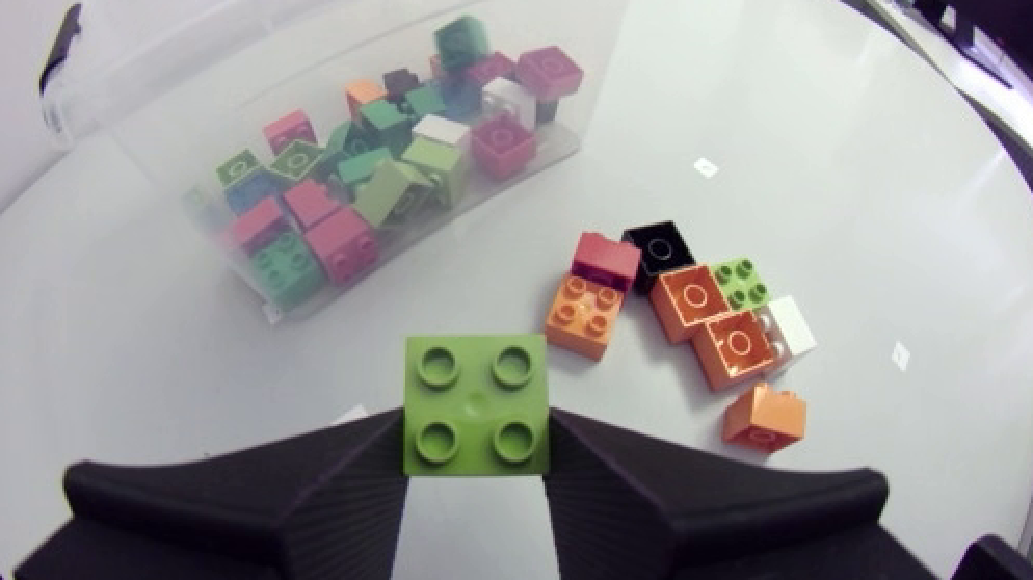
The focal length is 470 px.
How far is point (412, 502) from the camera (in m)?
0.20
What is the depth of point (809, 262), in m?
0.26
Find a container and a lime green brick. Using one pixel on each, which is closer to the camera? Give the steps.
Container: at (331, 92), depth: about 14.9 cm
Lime green brick: at (479, 391), depth: about 9.9 cm
Depths: 9.9 < 14.9
Answer: lime green brick
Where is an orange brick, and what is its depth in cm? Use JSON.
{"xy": [765, 414], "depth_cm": 17.8}
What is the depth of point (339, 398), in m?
0.22
